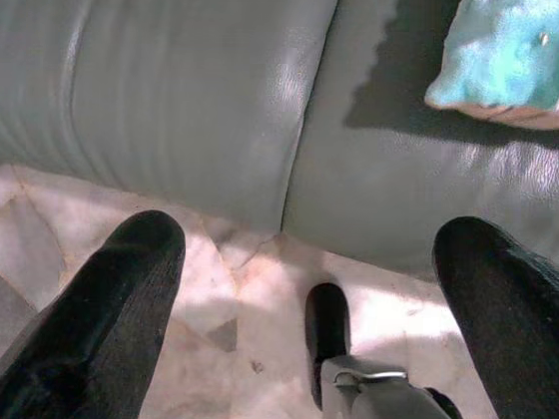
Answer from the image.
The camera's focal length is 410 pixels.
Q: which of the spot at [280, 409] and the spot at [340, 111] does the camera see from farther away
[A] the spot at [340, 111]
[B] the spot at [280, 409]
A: B
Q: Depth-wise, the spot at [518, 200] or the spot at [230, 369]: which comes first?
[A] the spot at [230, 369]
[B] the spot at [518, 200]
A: B
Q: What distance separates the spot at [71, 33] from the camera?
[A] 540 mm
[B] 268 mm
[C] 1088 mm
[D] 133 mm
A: B
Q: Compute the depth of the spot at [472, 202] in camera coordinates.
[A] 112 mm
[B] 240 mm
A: B
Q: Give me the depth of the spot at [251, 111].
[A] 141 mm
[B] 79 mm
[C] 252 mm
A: C
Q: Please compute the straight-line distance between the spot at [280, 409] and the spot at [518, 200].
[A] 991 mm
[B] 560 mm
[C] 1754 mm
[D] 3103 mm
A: B
